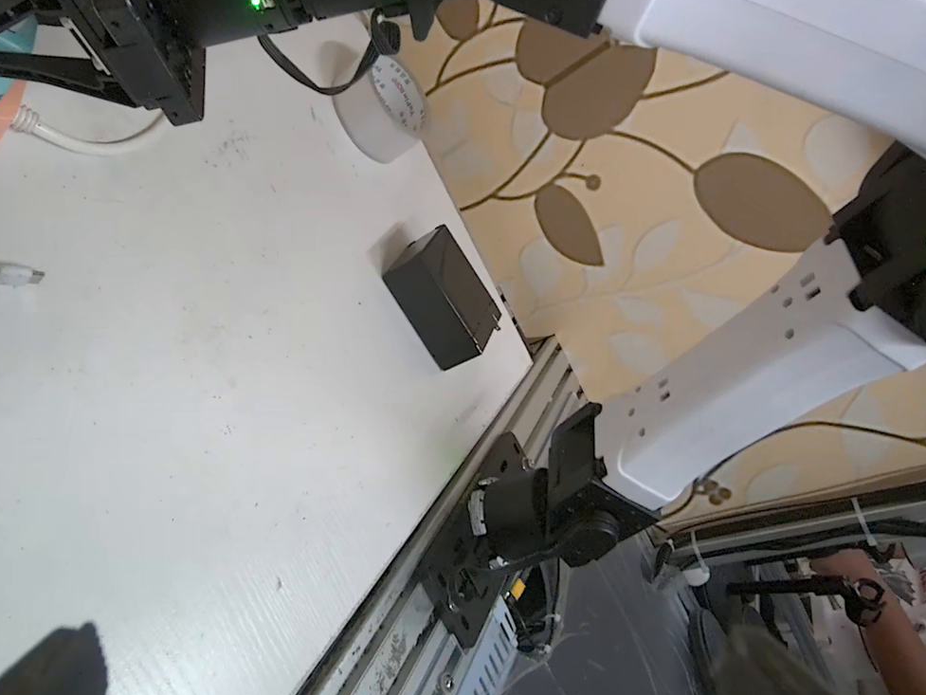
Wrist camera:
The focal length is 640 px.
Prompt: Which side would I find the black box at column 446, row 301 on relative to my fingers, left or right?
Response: Looks like right.

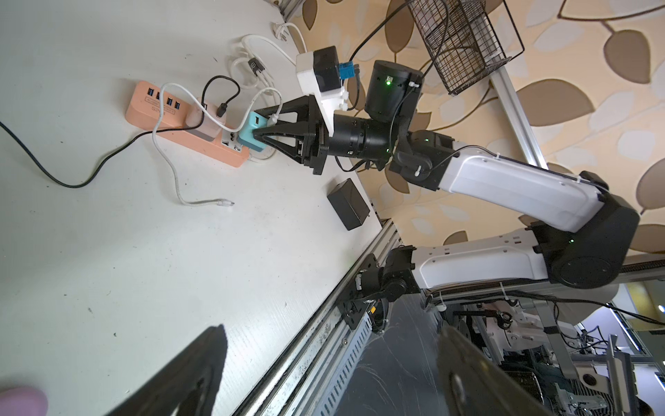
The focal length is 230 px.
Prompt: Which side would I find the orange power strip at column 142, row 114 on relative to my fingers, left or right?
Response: Looks like left.

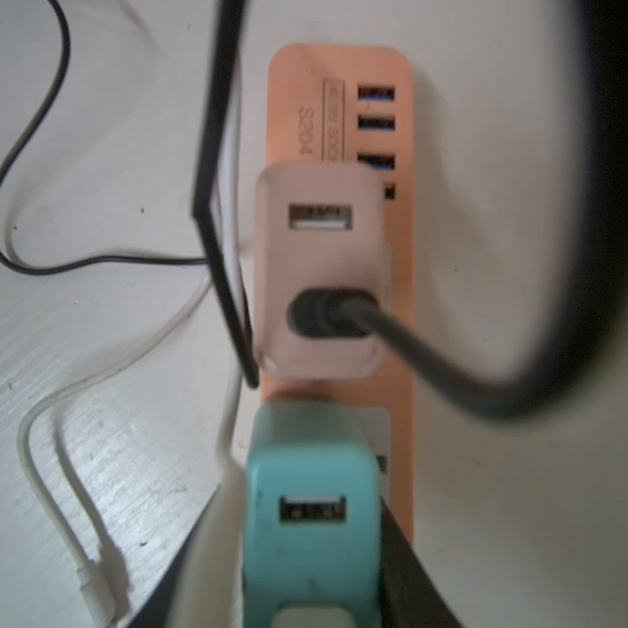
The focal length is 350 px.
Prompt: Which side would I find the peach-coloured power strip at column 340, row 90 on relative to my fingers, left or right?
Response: Looks like right.

